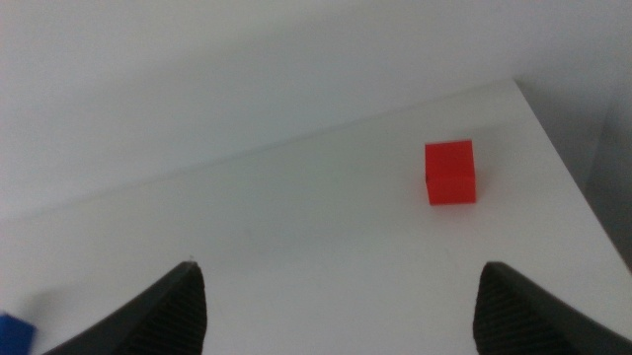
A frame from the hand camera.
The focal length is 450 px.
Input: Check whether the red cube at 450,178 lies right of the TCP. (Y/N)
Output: Y.
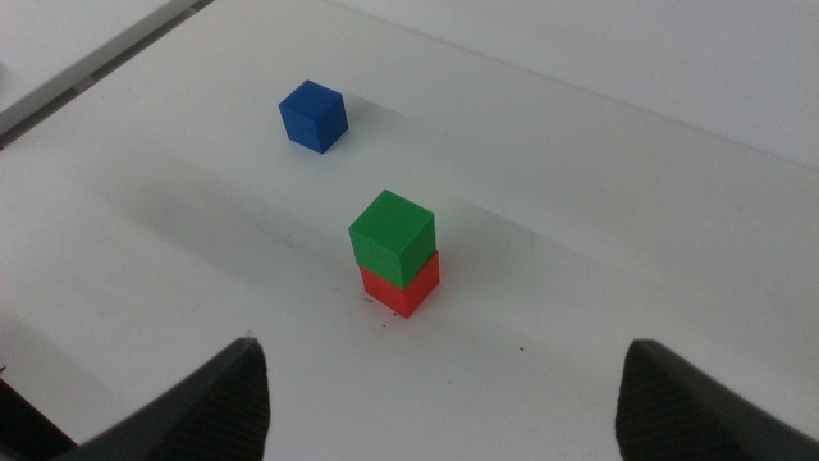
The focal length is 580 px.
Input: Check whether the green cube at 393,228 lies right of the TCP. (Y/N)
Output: N.
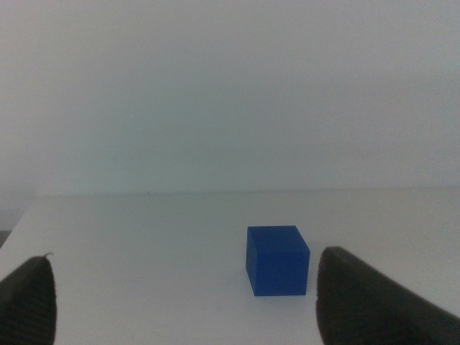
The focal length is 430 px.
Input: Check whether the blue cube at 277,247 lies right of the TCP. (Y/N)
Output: Y.
